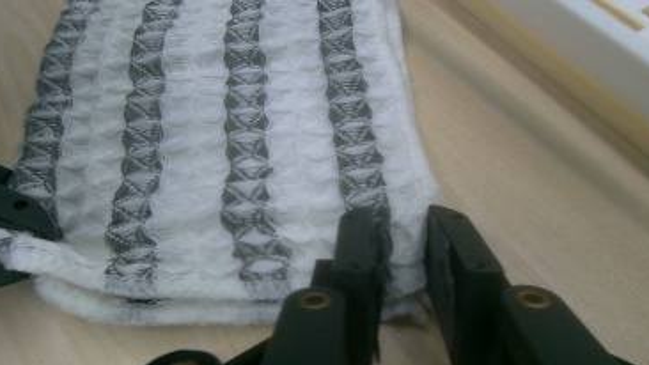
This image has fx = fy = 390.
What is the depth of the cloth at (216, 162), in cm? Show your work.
True size ≈ 11.7 cm
Edges: (18, 162), (426, 162)
Size in the image = 426 - 18 = 408 px
Depth = focal length · true size / size in the image = 390 · 11.7 / 408 = 11.2 cm
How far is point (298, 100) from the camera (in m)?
0.12
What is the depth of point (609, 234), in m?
0.11
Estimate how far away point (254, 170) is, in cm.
10.2
